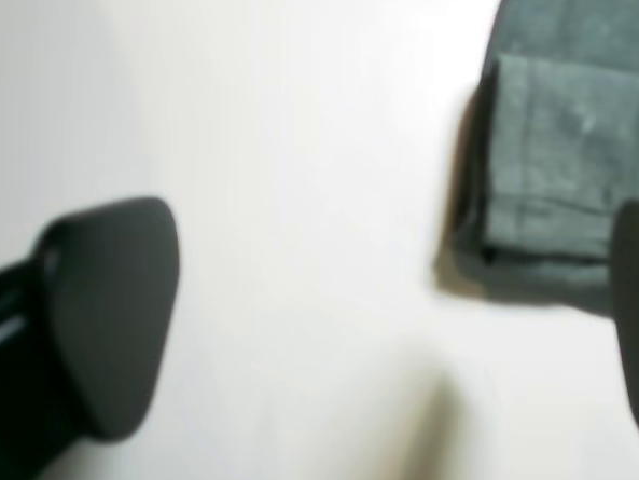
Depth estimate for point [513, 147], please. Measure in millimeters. 153 millimeters, roughly.
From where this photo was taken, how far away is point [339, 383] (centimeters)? I'd say 17.0 centimeters.
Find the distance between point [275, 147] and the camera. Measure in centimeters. The camera is 18.3 centimeters from point [275, 147].
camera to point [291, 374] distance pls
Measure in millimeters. 172 millimeters, roughly.
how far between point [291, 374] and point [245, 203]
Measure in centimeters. That's roughly 5.3 centimeters.
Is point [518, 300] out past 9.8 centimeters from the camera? yep
